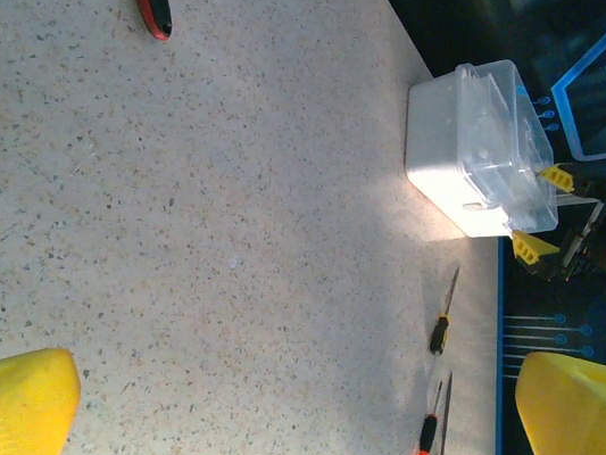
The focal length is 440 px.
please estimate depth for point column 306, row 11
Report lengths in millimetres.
about 407 millimetres
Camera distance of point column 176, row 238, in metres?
about 0.268 metres
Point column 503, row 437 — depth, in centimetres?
about 78.6 centimetres
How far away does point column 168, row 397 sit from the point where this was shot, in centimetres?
about 25.4 centimetres
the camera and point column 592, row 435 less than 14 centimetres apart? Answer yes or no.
yes
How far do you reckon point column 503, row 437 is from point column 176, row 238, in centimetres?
about 75.9 centimetres
